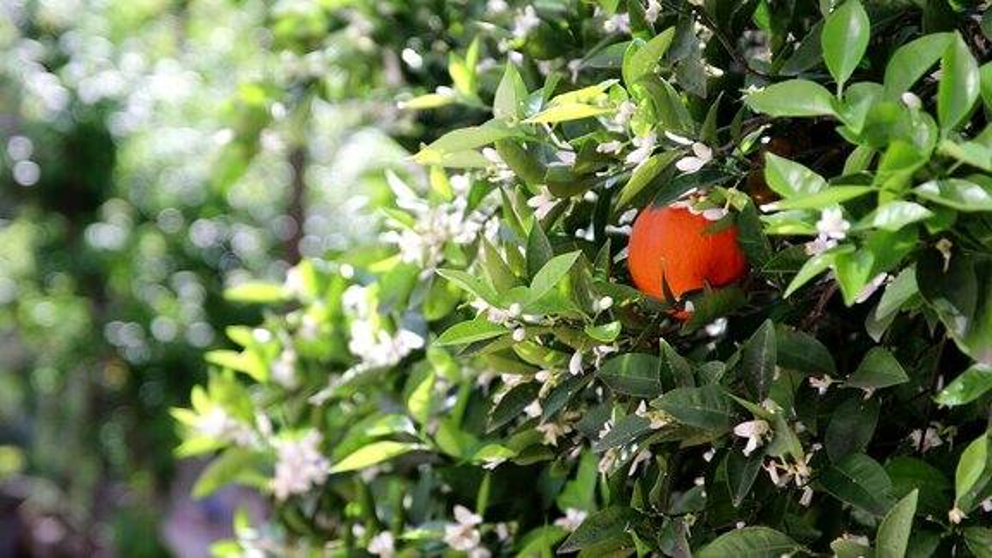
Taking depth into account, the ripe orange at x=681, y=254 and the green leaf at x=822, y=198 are 0.24 meters apart.
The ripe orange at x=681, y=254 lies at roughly 1.43 meters from the camera.
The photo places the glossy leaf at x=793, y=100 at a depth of 1.26 meters.
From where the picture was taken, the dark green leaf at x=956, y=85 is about 1.21 meters away.
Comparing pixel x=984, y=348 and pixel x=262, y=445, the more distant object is pixel x=262, y=445.
